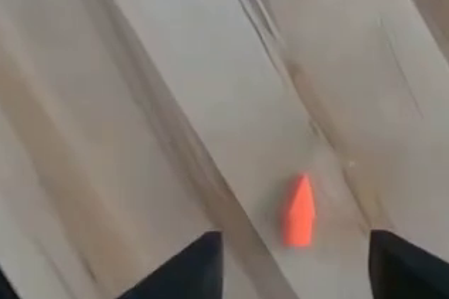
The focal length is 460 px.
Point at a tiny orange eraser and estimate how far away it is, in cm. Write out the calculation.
Location: (299, 210)
Endpoints: (297, 247), (303, 174)
Size in the image = sqrt((303 - 297)^2 + (247 - 174)^2) = 73 px
Real size ≈ 2.7 cm
Depth = focal length * real size / size in the image = 460 * 2.7 / 73 = 17.0 cm
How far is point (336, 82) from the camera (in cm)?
16.0
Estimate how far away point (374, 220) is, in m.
0.165
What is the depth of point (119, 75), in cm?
16.5
